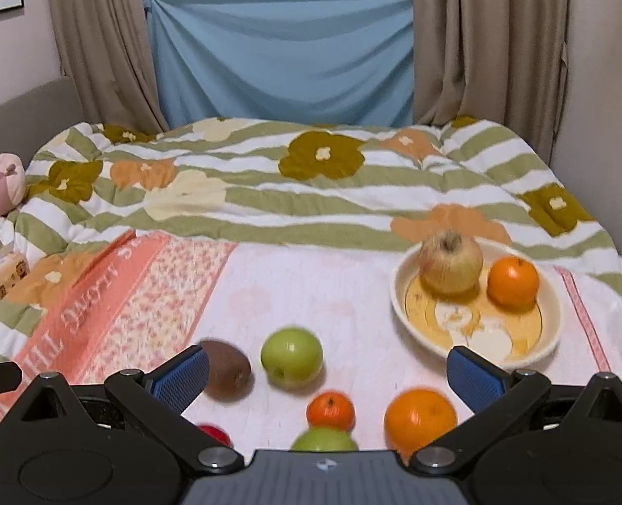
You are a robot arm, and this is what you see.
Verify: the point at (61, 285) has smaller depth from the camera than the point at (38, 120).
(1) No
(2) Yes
2
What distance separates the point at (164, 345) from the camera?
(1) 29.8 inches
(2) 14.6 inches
2
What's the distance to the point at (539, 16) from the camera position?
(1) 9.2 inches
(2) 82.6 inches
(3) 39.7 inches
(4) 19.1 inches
3
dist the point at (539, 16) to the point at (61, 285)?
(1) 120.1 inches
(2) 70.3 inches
2
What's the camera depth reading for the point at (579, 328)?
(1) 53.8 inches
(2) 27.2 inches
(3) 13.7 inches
3
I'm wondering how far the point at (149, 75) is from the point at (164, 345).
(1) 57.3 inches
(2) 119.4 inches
1
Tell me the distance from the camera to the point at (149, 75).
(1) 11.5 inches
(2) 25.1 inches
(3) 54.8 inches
3
